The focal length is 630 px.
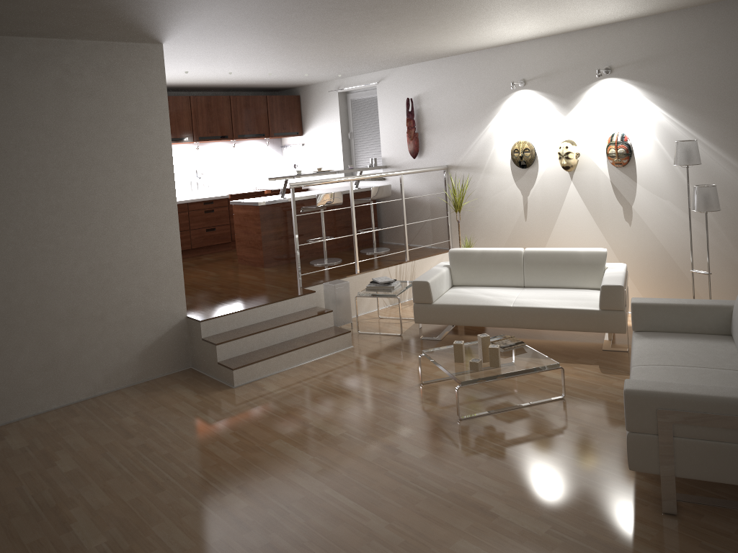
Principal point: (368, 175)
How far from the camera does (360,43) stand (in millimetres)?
6097

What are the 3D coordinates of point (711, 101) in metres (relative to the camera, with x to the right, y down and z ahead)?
(2.94, -0.64, 5.41)

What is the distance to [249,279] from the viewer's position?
6.90 meters

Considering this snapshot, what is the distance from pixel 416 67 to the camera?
7.98m

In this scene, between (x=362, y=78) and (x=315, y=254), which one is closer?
(x=315, y=254)

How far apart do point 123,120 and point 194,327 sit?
1842mm

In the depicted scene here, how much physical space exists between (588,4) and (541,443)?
3293 millimetres

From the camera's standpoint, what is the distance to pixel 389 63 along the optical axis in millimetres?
7804

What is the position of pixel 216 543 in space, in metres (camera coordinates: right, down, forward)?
(-0.72, 1.73, 2.97)

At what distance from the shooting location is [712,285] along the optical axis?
5539 mm

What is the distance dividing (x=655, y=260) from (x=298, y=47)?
392 centimetres

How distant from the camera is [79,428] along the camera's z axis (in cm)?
439

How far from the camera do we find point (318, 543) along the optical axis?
291 cm

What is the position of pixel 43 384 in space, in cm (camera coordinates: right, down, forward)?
(-244, 156, 473)

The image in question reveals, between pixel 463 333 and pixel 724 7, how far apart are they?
361 centimetres

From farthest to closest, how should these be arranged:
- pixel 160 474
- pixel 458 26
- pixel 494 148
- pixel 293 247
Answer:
pixel 293 247 → pixel 494 148 → pixel 458 26 → pixel 160 474

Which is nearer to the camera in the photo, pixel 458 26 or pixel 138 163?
pixel 138 163

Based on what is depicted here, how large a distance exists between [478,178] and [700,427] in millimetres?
4682

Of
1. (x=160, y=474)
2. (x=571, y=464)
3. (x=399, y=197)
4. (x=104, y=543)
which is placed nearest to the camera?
(x=104, y=543)

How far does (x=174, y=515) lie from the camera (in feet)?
10.6

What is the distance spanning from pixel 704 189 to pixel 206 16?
397cm

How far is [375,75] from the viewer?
8.56 metres

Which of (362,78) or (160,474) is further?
(362,78)
